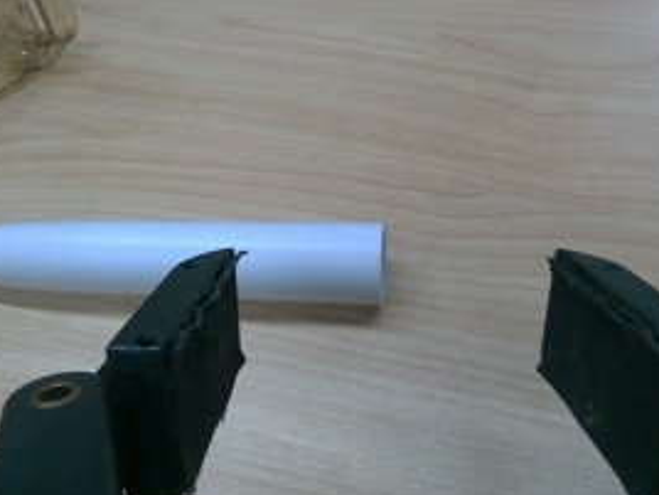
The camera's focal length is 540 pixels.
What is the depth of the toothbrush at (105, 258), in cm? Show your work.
Actual size ≈ 2.4 cm
Edge pixels: (105, 222), (105, 294)
Apparent size = 294 − 222 = 72 px
Distance from the camera = focal length × actual size ÷ apparent size = 540 × 2.4 ÷ 72 = 18.0 cm
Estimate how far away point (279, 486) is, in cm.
14.4
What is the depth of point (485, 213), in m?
0.19
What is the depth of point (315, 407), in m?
0.16
